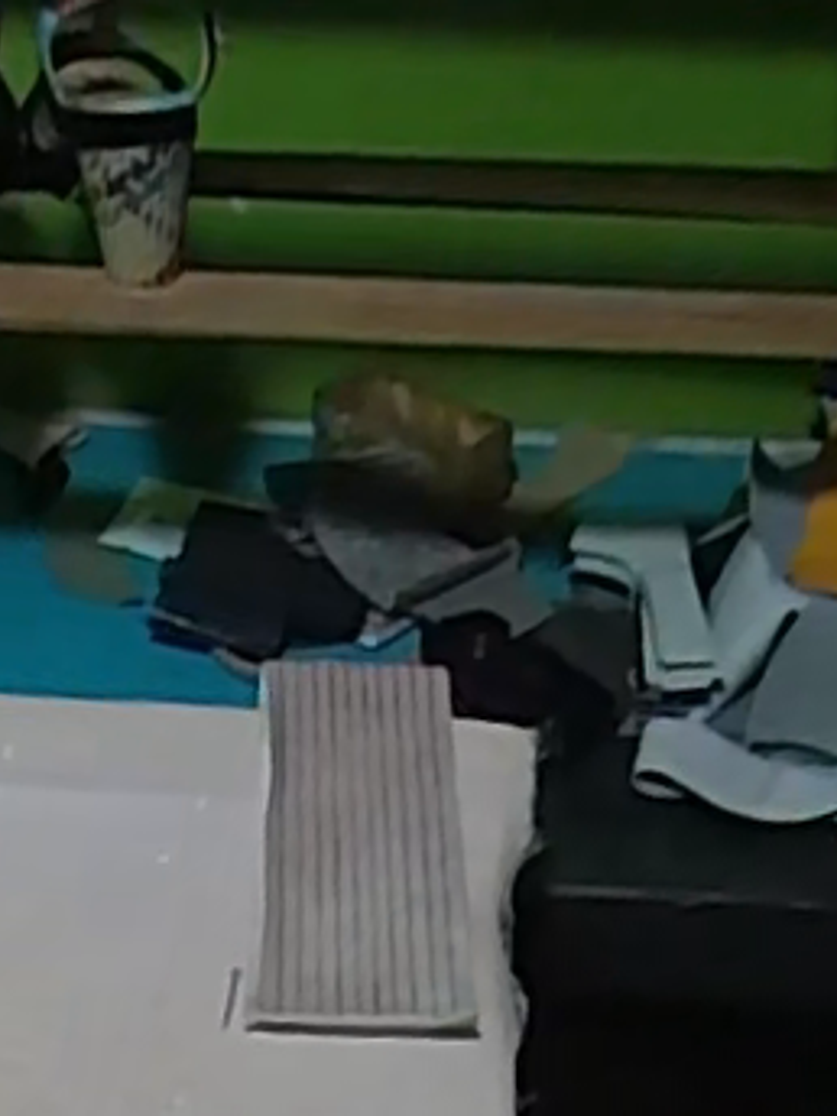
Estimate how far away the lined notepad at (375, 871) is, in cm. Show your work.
Edges: (361, 662), (361, 1032)
True span ≈ 14.5 cm
Apparent span = 1032 - 662 = 370 px
Focal length ≈ 1860 px
Depth = focal length · true span / apparent span = 1860 · 14.5 / 370 = 72.9 cm
